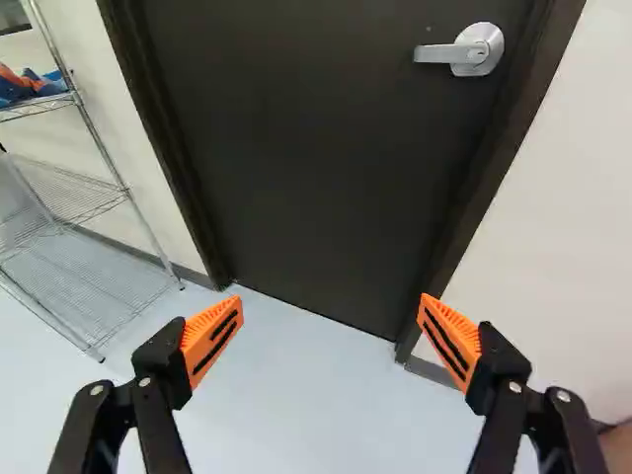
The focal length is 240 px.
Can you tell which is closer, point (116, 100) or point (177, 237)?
point (116, 100)

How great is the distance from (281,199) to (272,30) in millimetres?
420

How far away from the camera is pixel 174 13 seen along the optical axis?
1.829 feet

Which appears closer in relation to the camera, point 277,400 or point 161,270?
point 277,400

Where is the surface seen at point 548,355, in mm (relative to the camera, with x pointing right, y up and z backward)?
(595, -284, -609)

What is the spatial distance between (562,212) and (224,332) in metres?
0.580

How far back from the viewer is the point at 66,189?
927mm

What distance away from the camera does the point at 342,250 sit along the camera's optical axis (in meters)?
0.799

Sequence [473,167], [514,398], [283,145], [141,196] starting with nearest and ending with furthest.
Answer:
[514,398], [473,167], [283,145], [141,196]

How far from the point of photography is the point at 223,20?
52.5cm

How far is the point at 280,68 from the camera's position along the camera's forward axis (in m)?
0.540

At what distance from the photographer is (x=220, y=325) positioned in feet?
0.513

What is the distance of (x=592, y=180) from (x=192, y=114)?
970 mm

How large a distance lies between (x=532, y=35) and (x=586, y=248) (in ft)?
1.261

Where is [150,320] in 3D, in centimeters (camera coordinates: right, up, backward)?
(-79.8, -33.4, -107.3)

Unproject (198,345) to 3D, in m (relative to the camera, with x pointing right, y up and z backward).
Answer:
(-0.069, -0.054, -0.129)

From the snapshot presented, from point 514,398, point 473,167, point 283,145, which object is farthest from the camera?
point 283,145

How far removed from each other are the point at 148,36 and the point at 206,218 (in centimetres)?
59.5

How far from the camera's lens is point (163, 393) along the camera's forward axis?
0.100 m

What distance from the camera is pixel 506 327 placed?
2.024 ft

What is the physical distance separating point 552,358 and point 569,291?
0.245 meters

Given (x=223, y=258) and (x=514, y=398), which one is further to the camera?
(x=223, y=258)

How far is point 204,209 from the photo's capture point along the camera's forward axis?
3.211ft
